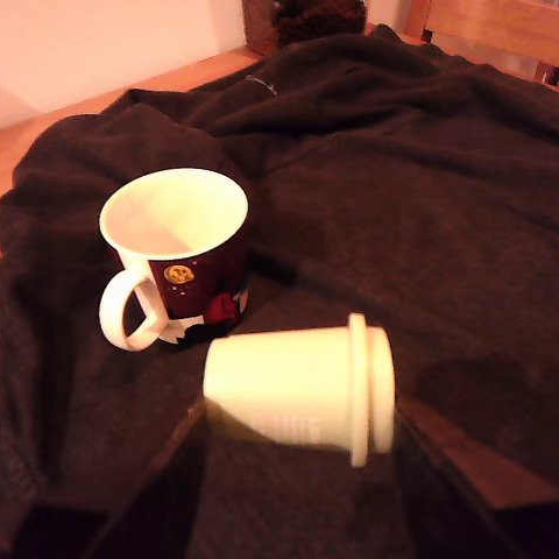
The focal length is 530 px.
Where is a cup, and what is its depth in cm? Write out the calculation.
Pixel: (171, 224)
Edges: (173, 169), (173, 342)
Apparent size = 342 - 169 = 173 px
True size ≈ 10.3 cm
Distance from the camera = focal length · true size / apparent size = 530 · 10.3 / 173 = 31.6 cm
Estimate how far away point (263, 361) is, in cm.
12.4
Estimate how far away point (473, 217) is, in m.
0.398
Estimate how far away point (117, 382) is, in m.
0.305
